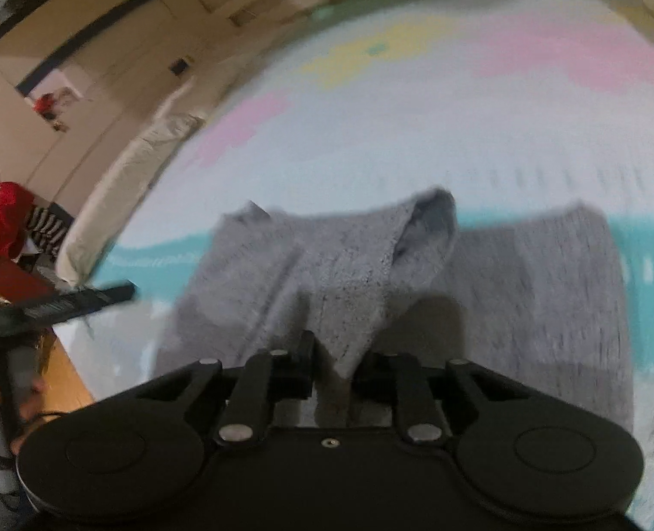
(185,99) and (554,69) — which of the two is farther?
(185,99)

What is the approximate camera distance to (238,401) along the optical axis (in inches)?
2.69

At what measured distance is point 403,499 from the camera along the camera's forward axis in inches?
1.58

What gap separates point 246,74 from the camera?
0.861 meters

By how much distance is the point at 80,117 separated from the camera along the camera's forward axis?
749 mm

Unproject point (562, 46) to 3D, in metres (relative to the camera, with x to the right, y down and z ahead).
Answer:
(0.304, -0.288, 0.256)

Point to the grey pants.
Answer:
[341,267]

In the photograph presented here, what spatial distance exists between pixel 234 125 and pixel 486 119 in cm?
51.0

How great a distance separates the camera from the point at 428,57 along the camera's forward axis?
0.381 m

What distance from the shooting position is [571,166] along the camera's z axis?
0.188 m

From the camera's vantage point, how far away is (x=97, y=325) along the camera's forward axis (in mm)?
458

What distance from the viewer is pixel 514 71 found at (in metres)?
0.275

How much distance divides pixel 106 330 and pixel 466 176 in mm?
543

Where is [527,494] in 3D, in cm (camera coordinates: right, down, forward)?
(3.2, 3.7, 3.4)

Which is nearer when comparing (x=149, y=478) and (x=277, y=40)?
(x=149, y=478)

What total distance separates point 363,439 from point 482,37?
52.6cm

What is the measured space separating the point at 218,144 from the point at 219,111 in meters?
0.229

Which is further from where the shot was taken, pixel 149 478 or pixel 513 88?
pixel 513 88
